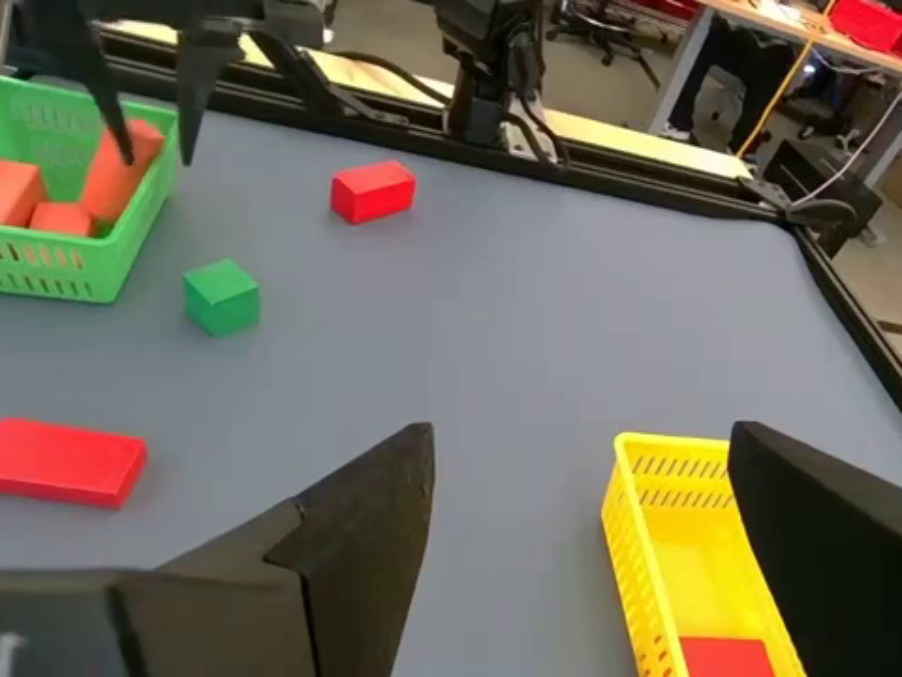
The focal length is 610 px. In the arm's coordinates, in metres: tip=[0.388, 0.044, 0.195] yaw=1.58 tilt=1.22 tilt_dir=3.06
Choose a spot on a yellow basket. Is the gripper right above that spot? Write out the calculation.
Yellow basket: pixel (673, 508)
Going straight down, the gripper lands: below the image
Error right in the image ≈ 0.124 m
Error up in the image ≈ 0.128 m
Image right, in the arm's axes = (cos(yaw), sin(yaw)) = (cos(1.58), sin(1.58)) = (-0.009, 1.000)
Image up, in the arm's axes = (-sin(yaw), cos(yaw)) = (-1.000, -0.009)
Move = error right × image right + error up × image up = 0.124 × (-0.009, 1.000) + 0.128 × (-1.000, -0.009) = (-0.129, 0.123) m
Target = tip + move = (0.388, 0.044) + (-0.129, 0.123) = (0.259, 0.167) m
Length of the move = √((-0.129)² + 0.123²) = 0.178 m
Lined up (within 0.02 m)? 0.178 ≥ 0.02, so no
